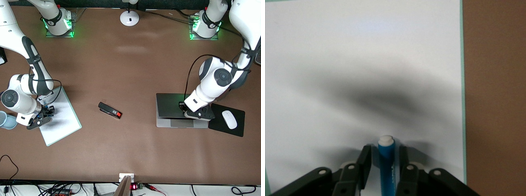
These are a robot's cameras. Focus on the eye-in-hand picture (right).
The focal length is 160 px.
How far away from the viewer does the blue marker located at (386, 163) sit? 155 mm
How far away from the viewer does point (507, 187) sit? 172 mm
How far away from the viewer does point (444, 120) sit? 159 mm
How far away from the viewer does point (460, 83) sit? 154 mm
